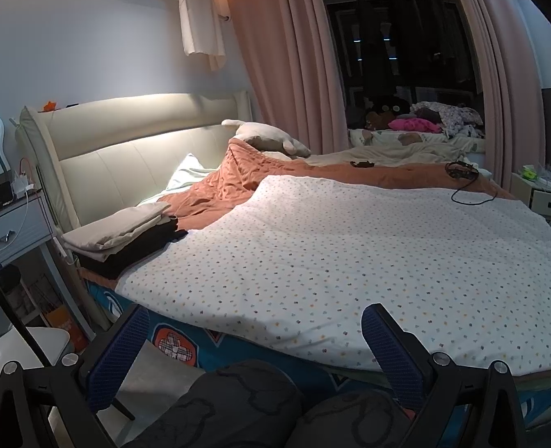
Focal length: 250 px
The distance between the lens and pixel (340, 299) is 46 centimetres.
Pixel (457, 324) appears at a camera distance of 33 centimetres.
In camera coordinates, pixel (401, 79) has a depth of 183 centimetres.
Pixel (457, 324) and pixel (401, 79) are 222 centimetres apart.
